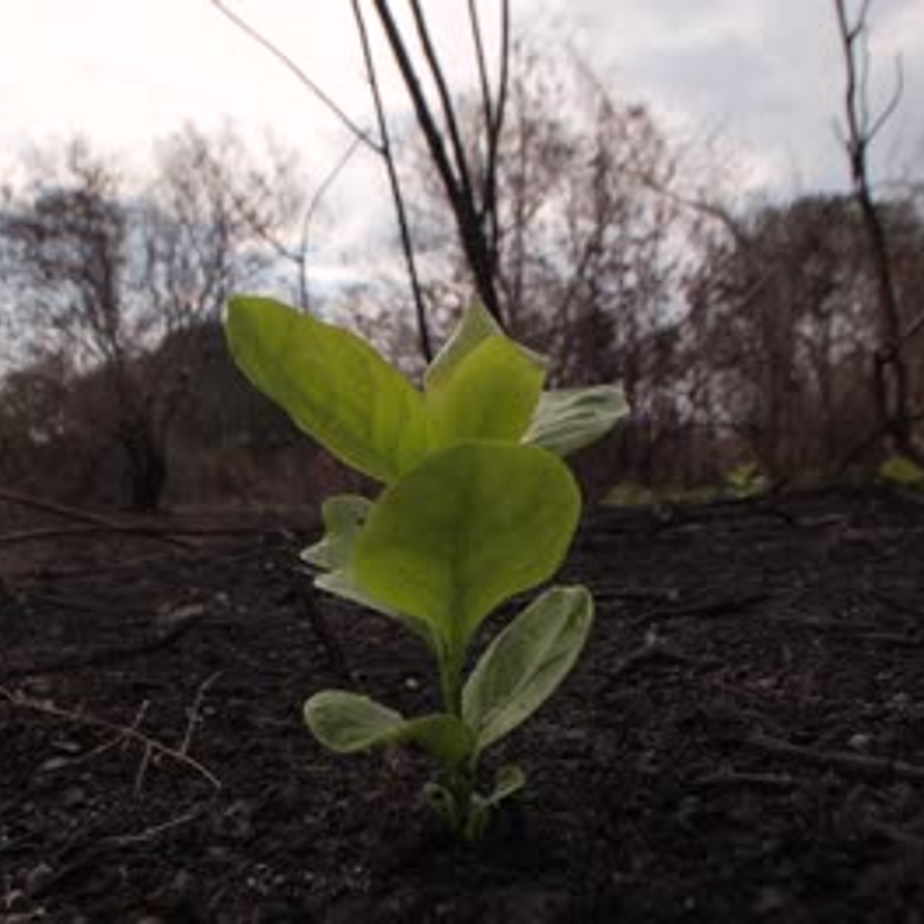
From the lens, the pale green leaf at (467, 533) is about 301 mm away.
